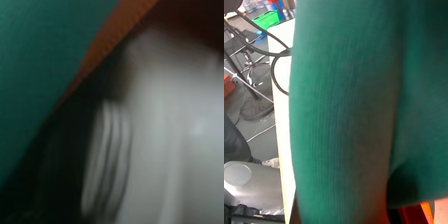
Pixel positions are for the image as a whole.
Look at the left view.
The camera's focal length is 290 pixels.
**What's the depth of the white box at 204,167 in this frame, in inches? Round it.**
3

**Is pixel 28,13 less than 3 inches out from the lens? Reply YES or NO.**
YES

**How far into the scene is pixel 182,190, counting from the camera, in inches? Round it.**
3

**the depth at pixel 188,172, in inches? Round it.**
3

